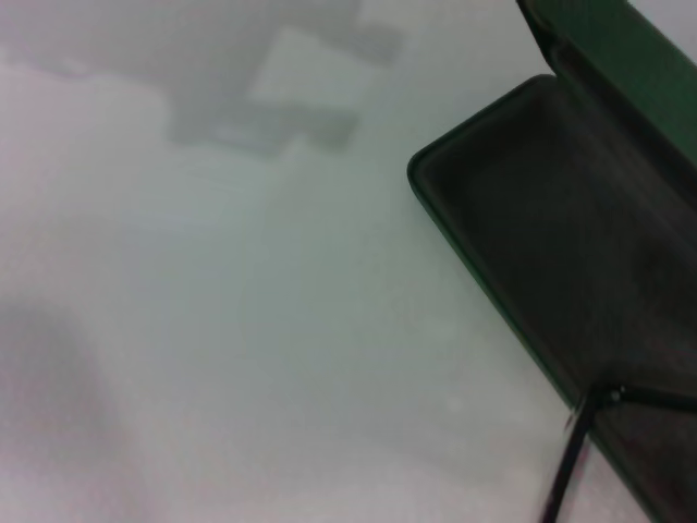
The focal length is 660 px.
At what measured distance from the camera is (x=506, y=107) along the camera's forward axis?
0.824 ft

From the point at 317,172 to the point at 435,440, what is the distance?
11.6cm

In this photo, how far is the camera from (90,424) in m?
0.259

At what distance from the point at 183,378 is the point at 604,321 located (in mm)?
155

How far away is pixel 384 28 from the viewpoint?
11.28 inches

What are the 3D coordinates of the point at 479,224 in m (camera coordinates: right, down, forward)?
(0.045, -0.014, 0.238)

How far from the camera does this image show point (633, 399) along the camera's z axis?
209 mm

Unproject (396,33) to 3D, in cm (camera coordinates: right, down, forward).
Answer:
(1.7, -9.9, 28.4)

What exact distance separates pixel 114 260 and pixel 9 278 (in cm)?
5.1

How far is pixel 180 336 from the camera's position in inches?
10.33

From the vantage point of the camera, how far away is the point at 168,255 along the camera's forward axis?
0.904 feet

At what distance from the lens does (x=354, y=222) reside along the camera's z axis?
0.855 ft

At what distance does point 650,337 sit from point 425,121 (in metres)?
0.118

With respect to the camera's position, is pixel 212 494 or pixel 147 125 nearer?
pixel 212 494

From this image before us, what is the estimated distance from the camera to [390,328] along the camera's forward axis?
0.243 meters

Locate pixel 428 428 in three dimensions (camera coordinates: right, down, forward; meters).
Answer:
(0.025, 0.057, 0.229)

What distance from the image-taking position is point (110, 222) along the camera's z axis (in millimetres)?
287

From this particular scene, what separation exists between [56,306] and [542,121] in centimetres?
21.0

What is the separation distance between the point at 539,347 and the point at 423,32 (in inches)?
5.67
